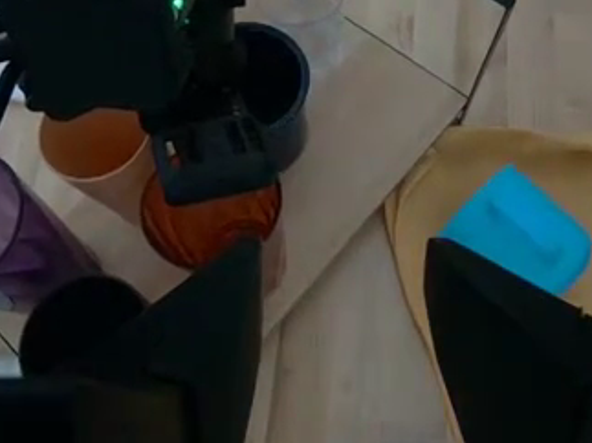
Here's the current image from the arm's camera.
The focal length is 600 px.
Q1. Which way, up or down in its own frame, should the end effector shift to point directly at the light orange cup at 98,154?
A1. Down.

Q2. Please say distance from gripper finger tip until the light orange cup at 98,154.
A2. About 14.4 inches.

